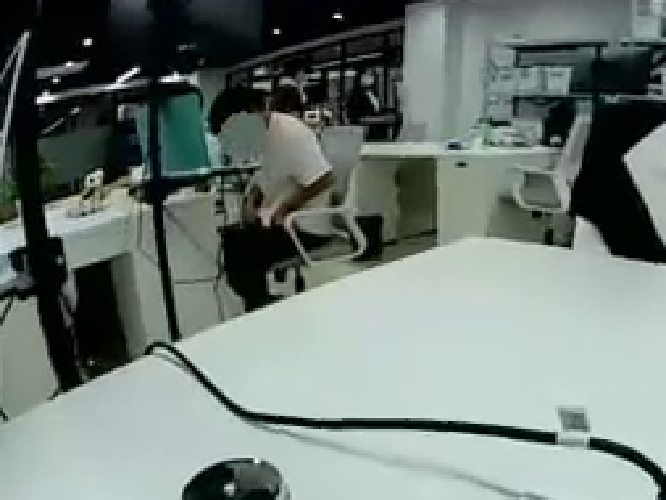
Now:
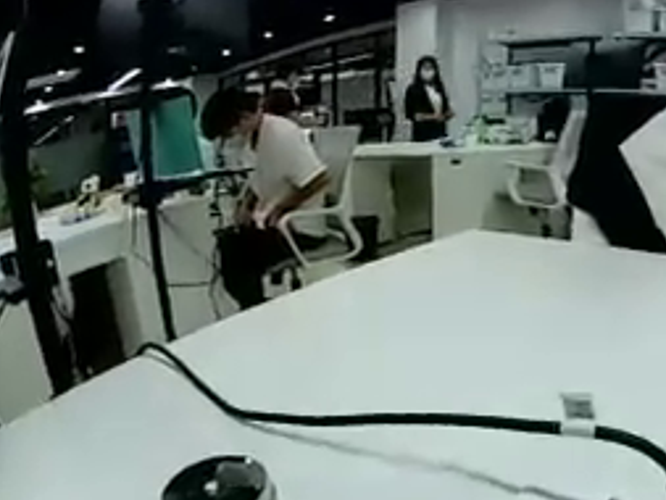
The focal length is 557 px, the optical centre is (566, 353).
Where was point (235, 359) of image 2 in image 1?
[243, 360]
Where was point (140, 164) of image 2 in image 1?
[148, 159]
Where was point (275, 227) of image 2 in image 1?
[280, 225]
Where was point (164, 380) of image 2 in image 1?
[173, 379]
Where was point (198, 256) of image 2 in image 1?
[203, 253]
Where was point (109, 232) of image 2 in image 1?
[114, 227]
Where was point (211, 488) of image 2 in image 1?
[229, 489]
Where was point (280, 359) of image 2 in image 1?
[287, 361]
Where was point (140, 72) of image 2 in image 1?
[148, 66]
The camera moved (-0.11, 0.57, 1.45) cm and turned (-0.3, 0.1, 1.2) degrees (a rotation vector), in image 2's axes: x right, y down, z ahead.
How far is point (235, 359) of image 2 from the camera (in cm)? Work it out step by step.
In image 1: (243, 360)
Lens distortion: too large to triangulate
Estimated depth ≈ 45.3 cm
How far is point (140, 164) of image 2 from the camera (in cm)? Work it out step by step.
In image 1: (148, 159)
Lens distortion: too large to triangulate
Estimated depth ≈ 124.3 cm
